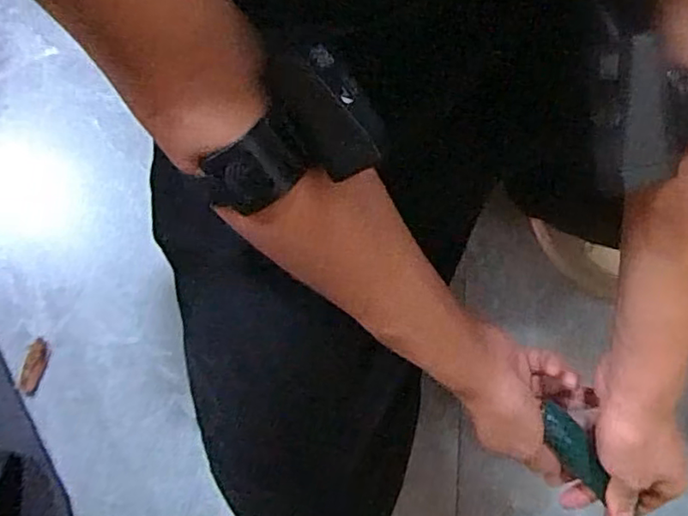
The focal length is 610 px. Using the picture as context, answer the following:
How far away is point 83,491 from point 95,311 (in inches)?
7.02

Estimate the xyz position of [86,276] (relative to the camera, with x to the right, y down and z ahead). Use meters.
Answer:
(-0.278, 0.018, 0.693)

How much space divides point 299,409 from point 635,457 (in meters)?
0.222

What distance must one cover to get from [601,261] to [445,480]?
0.276 metres

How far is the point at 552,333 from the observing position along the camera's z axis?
65.8cm

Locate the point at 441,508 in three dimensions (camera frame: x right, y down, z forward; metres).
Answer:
(0.101, 0.253, 0.636)

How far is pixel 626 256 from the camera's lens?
0.356 metres

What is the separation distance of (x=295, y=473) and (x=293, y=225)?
0.204 m

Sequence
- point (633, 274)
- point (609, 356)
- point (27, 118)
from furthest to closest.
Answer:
1. point (27, 118)
2. point (609, 356)
3. point (633, 274)

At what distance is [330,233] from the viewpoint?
1.094ft

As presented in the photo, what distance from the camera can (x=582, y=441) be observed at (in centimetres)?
45.1

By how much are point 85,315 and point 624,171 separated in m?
0.588

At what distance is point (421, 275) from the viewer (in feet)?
1.236

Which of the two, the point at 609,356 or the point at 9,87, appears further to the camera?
the point at 9,87

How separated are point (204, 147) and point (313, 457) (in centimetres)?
24.0

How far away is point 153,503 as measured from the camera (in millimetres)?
644

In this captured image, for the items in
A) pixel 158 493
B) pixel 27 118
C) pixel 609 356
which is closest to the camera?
pixel 609 356

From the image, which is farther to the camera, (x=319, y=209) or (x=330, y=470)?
(x=330, y=470)

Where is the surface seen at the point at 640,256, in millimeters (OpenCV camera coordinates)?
(170, -1, 339)

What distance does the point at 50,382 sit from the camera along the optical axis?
2.193ft

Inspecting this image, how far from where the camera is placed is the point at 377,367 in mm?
429

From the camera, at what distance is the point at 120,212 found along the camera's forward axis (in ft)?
2.305
